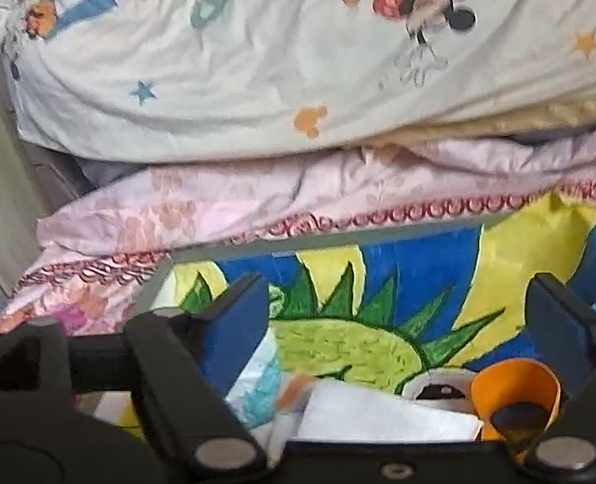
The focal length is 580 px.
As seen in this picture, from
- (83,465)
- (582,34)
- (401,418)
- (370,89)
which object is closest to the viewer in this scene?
(83,465)

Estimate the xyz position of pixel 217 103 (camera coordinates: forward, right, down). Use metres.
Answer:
(0.547, -0.081, -0.132)

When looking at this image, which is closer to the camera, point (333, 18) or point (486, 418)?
point (486, 418)

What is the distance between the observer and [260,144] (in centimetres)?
54.9

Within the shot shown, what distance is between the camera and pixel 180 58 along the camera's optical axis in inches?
22.17

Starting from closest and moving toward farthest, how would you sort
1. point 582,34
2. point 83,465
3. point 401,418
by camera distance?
point 83,465, point 401,418, point 582,34

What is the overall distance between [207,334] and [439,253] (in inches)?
13.98

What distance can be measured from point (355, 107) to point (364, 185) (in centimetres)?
8.5

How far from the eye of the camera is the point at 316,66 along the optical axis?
51.2 centimetres

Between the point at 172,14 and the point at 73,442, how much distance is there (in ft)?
1.951

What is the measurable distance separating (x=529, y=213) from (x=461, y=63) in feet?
0.477

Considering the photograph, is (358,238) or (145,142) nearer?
(358,238)

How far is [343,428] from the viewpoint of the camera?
261 mm

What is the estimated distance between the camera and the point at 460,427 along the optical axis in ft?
0.844

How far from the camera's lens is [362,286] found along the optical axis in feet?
1.501

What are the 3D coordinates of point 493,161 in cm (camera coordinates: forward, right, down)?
(49.6, 17.6, -7.1)

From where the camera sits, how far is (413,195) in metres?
0.534

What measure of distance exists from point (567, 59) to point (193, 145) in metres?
0.362

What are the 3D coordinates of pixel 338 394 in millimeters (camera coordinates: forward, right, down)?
(275, 18, 75)

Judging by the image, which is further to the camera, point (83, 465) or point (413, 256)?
point (413, 256)

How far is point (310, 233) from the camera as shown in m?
0.488

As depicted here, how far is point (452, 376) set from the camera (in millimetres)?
353
